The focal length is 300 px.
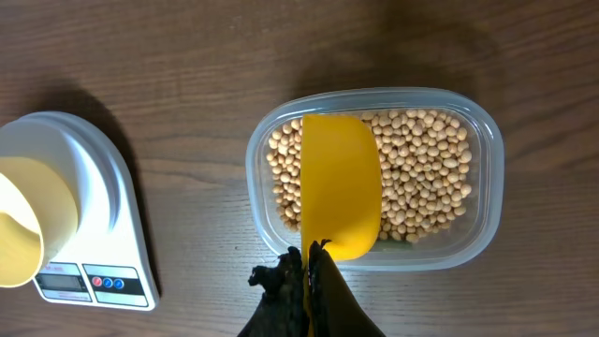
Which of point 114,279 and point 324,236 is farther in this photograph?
point 114,279

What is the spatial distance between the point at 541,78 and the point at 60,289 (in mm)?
517

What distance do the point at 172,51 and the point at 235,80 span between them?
0.063 metres

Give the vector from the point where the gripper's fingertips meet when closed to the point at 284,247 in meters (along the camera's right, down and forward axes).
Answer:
(-0.008, 0.024, 0.126)

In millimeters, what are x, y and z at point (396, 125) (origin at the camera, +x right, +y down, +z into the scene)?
(66, -27, 201)

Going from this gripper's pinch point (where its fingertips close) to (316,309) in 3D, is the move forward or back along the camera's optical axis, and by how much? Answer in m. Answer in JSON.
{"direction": "back", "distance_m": 0.029}

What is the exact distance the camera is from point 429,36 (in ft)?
0.760

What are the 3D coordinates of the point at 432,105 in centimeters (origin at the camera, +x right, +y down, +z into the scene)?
(8.2, -3.7, 18.2)

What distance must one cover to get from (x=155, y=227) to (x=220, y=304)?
0.109m

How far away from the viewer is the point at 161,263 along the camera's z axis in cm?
33.2

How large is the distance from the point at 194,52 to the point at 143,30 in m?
0.052

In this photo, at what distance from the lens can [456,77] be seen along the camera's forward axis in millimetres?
235

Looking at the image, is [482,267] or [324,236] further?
[482,267]

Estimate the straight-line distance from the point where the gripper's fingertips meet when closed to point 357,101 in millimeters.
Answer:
127

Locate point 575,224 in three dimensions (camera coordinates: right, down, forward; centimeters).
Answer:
(22.7, 4.7, 24.5)

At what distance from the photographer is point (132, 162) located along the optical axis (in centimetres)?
30.7

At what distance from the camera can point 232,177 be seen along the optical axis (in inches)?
11.44

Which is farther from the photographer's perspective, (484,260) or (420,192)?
(484,260)

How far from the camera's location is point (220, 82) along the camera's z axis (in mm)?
271

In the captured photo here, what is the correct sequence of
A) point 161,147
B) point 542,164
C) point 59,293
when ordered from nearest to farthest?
point 542,164
point 161,147
point 59,293

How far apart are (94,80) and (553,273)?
0.454 meters

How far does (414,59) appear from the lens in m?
0.237

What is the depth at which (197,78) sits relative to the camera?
0.273m

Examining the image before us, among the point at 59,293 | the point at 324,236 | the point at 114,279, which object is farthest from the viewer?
the point at 59,293

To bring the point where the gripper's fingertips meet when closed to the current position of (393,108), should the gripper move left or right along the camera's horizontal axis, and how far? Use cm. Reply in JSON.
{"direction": "right", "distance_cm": 6.1}

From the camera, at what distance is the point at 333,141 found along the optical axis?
0.376 ft

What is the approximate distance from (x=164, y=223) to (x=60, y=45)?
0.200m
